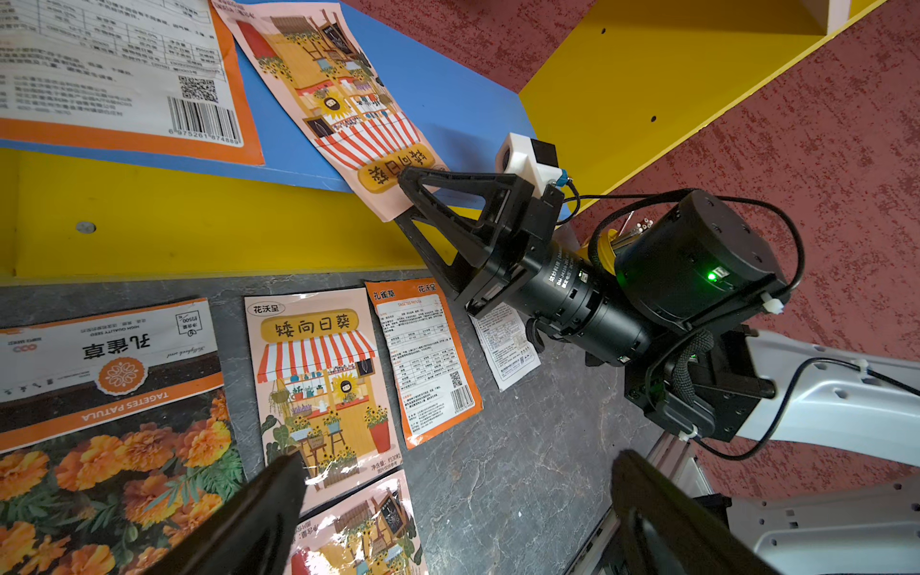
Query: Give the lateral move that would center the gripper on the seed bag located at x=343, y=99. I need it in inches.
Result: 3.5 inches to the left
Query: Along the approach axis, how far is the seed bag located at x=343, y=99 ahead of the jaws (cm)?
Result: 22.4 centimetres
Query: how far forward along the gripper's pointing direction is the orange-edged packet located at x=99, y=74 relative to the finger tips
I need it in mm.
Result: 119 millimetres
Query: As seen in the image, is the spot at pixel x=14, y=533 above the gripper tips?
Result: no
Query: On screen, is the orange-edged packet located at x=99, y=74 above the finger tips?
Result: yes
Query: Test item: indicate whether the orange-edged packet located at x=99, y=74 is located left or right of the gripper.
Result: left
